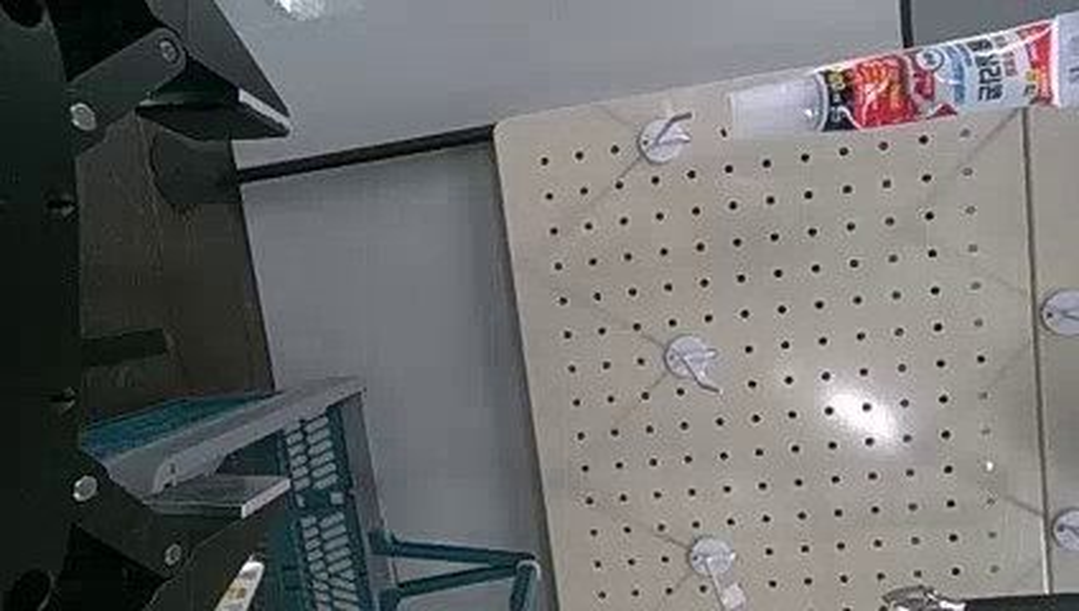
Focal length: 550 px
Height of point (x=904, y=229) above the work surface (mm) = 31
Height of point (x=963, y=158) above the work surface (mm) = 31
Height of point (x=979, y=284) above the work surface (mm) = 31
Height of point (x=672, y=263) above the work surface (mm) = 33
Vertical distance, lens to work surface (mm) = 493
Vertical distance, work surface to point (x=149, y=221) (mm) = 108
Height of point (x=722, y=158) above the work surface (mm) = 32
